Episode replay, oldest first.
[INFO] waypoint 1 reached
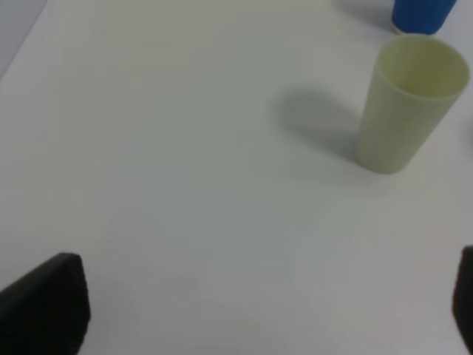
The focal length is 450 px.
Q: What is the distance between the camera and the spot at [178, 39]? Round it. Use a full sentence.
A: Looking through the camera, the spot at [178, 39] is about 53 centimetres away.
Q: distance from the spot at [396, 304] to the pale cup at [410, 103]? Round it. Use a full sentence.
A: The 3D distance between the spot at [396, 304] and the pale cup at [410, 103] comes to 15 centimetres.
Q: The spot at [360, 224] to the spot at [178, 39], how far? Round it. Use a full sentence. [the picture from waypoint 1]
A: Going straight from the spot at [360, 224] to the spot at [178, 39] covers 30 centimetres.
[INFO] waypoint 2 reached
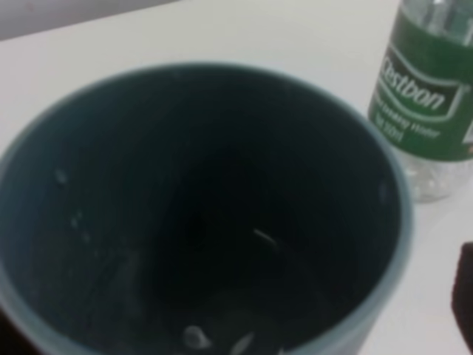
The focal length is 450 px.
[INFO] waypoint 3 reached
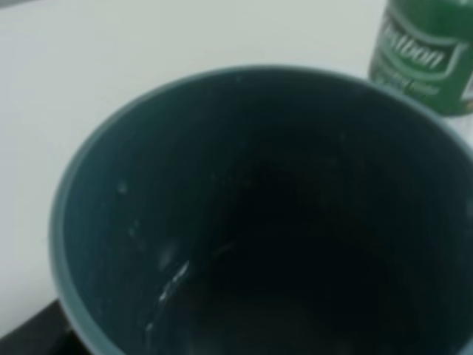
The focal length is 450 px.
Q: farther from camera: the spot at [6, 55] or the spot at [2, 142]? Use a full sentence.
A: When the spot at [6, 55] and the spot at [2, 142] are compared by camera distance, the farther is the spot at [6, 55].
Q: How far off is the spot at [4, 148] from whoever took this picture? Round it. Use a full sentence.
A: The camera's distance to the spot at [4, 148] comes out to 20 centimetres.
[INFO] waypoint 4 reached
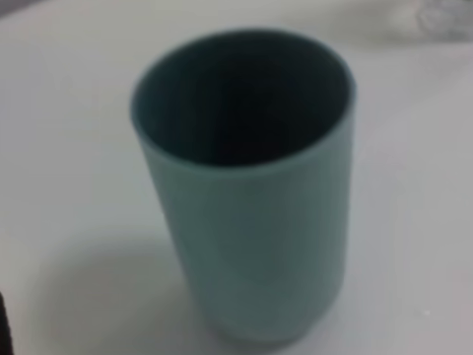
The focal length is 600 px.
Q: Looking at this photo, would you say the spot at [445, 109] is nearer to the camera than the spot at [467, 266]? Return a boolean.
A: false
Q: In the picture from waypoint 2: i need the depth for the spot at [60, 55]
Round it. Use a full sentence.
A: The picture puts the spot at [60, 55] at a depth of 30 centimetres.
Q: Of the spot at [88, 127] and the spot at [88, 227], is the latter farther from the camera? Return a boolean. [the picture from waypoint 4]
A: false
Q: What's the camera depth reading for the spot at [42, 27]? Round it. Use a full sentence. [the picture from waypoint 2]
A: The scene depth at the spot at [42, 27] is 34 centimetres.
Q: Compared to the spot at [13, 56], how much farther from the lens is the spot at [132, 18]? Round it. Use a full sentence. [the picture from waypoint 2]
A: Taking the spot at [13, 56] as the reference, the spot at [132, 18] is farther away by 5 centimetres.
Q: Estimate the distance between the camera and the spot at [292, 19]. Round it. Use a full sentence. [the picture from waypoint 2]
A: The camera is separated from the spot at [292, 19] by 36 centimetres.
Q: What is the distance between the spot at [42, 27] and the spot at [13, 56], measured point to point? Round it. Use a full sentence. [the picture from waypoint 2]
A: The spot at [42, 27] and the spot at [13, 56] sit about 6 centimetres from each other.
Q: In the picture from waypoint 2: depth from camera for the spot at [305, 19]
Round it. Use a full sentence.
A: The camera's distance to the spot at [305, 19] comes out to 36 centimetres.
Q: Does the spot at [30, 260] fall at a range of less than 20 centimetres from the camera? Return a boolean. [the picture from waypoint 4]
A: false
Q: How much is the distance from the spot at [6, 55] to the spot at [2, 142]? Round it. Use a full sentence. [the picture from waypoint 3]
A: A straight line from the spot at [6, 55] to the spot at [2, 142] would be 8 centimetres long.
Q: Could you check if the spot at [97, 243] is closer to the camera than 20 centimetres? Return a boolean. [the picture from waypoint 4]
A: false
